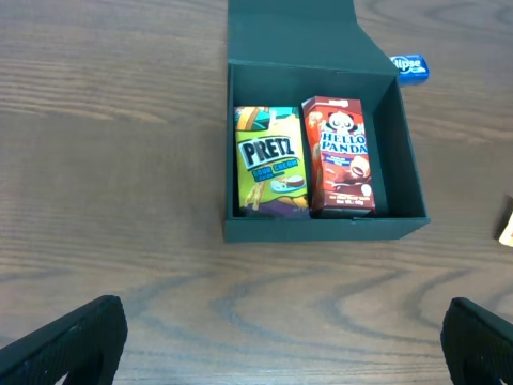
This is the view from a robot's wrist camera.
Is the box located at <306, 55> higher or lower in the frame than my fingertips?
Higher.
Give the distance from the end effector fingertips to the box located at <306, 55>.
14.7 in.
